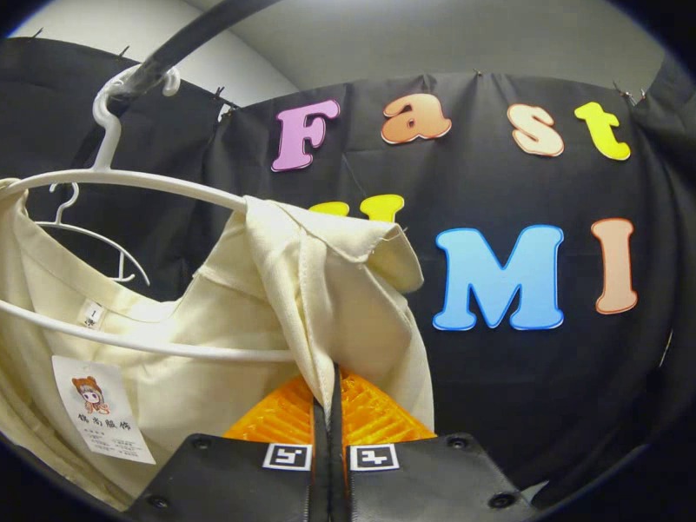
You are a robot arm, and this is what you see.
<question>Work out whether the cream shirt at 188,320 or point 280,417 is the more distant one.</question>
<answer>cream shirt at 188,320</answer>
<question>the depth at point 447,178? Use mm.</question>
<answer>709</answer>
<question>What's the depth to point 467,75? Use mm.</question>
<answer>737</answer>
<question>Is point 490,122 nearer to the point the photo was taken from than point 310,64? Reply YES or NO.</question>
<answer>YES</answer>
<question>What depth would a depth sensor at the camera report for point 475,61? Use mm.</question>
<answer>1444</answer>
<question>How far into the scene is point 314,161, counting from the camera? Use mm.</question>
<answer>854</answer>
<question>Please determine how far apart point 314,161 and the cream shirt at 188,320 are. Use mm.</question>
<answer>822</answer>
